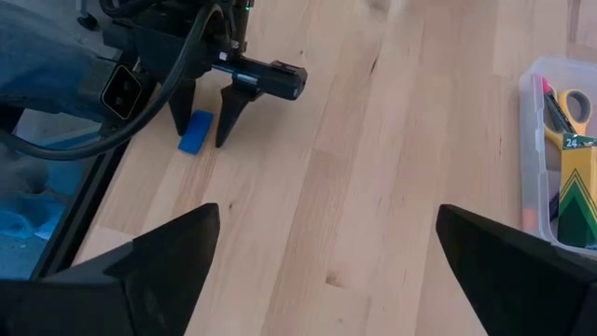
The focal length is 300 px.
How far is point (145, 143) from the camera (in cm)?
32.4
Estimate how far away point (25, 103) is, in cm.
29.1
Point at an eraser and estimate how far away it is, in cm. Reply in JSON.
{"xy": [194, 132], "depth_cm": 32.5}
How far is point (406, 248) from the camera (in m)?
0.309
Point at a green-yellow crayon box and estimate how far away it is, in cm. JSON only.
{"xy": [577, 188], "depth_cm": 29.4}
